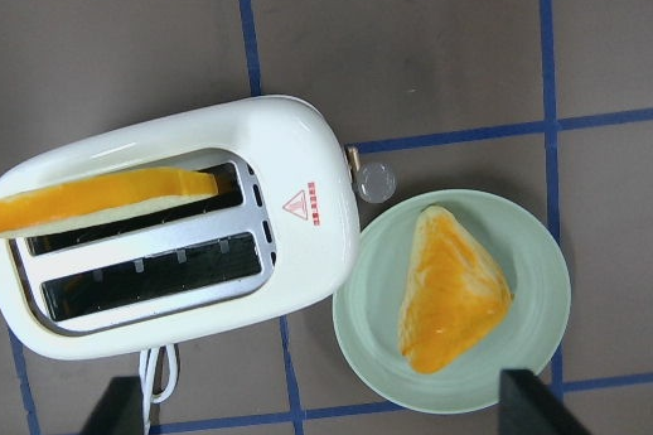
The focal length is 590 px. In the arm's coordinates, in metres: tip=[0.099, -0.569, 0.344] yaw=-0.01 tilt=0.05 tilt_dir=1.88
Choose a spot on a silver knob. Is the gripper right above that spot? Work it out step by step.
Silver knob: at (375, 182)
Spot straight below the gripper: (300, 252)
Offset right in the picture ≈ 0.069 m
Offset up in the picture ≈ 0.027 m
Picture right, in the arm's axes = (cos(yaw), sin(yaw)) = (cos(-0.01), sin(-0.01)) = (1.000, -0.010)
Picture up, in the arm's axes = (-sin(yaw), cos(yaw)) = (0.010, 1.000)
Move = offset right · picture right + offset up · picture up = 0.069 · (1.000, -0.010) + 0.027 · (0.010, 1.000) = (0.069, 0.026) m
Goal = tip + move = (0.099, -0.569) + (0.069, 0.026) = (0.168, -0.543) m
Distance to move = √(0.069² + 0.026²) = 0.074 m
Lined up (within 0.02 m)? 0.074 ≥ 0.02, so no
